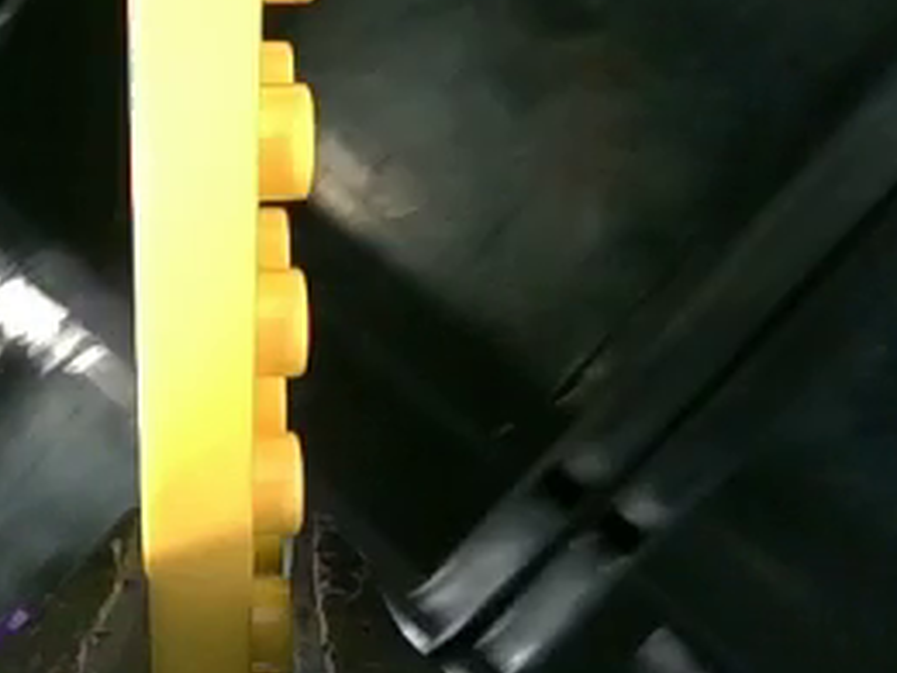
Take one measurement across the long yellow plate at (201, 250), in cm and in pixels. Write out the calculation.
Physical size ≈ 1.5 cm
Edges: (136, 341), (305, 341)
Size in pixels = 305 − 136 = 169 px
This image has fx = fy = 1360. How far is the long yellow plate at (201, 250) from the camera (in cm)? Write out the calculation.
Depth = focal length × physical size / size in pixels = 1360 × 1.5 / 169 = 12.1 cm
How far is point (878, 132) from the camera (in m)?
0.170
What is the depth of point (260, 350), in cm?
11.9
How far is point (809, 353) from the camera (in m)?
0.176
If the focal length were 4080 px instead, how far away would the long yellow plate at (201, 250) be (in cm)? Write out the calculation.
Depth = focal length × physical size / size in pixels = 4080 × 1.5 / 169 = 36.2 cm
